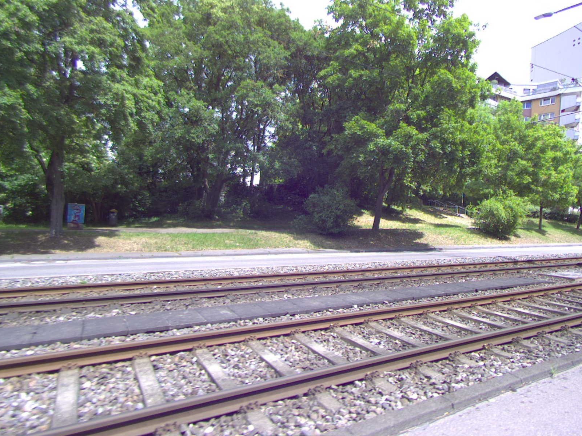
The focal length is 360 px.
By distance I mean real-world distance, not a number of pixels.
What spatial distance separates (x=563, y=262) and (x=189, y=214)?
881 inches

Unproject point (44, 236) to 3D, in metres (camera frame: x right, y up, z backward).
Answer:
(-9.70, -0.71, -14.22)

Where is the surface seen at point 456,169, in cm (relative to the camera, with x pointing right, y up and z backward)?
(864, 244, -1856)

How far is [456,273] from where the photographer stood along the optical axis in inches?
393

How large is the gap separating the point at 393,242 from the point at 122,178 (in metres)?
17.4

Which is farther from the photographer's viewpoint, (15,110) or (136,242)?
(136,242)

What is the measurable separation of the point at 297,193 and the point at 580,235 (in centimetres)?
2945

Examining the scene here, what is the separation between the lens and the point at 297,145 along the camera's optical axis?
2497 cm

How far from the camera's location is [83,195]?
26.2 m

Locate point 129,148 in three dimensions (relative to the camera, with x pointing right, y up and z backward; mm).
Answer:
(-11789, 4893, -26421)

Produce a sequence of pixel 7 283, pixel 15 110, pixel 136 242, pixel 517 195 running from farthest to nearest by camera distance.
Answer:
pixel 517 195 > pixel 136 242 > pixel 15 110 > pixel 7 283

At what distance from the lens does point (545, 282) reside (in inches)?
327

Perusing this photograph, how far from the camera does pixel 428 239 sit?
2368cm

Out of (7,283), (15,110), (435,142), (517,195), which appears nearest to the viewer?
(7,283)

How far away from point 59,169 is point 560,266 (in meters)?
19.2

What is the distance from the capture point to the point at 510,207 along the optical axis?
1109 inches

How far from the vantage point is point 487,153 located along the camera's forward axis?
716 inches

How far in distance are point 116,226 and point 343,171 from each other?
534 inches

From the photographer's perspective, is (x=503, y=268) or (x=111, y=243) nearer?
(x=503, y=268)

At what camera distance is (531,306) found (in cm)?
689

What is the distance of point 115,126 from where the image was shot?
13.6 m

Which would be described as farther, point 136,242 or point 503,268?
point 136,242

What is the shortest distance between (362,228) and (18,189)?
22.9 meters
